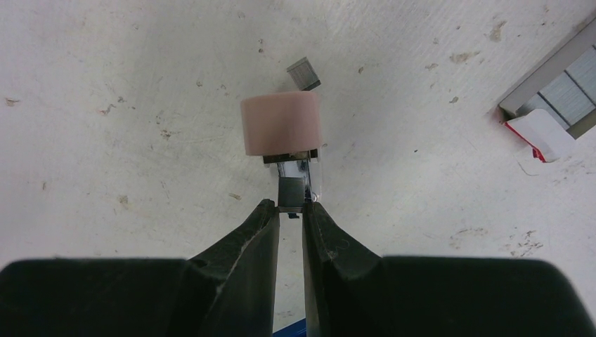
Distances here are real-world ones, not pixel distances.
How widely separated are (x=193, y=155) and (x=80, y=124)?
0.056 meters

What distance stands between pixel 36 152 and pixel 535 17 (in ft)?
0.812

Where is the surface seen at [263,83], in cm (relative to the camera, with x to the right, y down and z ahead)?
(-1.5, -3.9, 14.2)

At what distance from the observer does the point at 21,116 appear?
0.483 ft

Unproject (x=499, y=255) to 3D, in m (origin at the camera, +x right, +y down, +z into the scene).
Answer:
(0.145, 0.062, 0.215)

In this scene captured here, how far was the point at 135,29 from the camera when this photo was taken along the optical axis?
127 millimetres

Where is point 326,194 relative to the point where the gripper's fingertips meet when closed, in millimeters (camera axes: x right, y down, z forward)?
(21, -2, 30)

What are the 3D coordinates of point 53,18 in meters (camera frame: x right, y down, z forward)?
(-0.100, -0.062, 0.124)

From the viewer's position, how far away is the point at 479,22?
0.129m

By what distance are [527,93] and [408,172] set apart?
6.6 centimetres

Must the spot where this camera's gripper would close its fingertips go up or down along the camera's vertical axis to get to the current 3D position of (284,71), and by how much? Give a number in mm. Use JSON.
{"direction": "up", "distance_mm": 62}

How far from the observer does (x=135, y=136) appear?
0.509ft

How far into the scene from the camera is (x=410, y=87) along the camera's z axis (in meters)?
0.145

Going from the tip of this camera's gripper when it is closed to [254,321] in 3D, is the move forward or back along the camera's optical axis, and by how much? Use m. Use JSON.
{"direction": "back", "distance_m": 0.086}

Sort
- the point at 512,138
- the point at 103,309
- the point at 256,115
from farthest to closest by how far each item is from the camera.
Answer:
the point at 512,138 → the point at 256,115 → the point at 103,309

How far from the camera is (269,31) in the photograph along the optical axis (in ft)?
0.425

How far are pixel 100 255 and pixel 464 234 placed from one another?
24.5cm

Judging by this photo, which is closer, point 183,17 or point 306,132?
point 306,132

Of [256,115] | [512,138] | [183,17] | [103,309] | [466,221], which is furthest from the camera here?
[466,221]

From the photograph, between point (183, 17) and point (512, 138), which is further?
point (512, 138)

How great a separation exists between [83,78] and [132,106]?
0.076ft

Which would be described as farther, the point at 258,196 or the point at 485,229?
the point at 485,229

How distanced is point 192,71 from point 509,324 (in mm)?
141

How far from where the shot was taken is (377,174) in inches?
6.81

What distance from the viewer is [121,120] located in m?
0.150

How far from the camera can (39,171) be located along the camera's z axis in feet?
0.542

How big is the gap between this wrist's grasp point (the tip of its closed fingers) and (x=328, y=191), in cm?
3.7
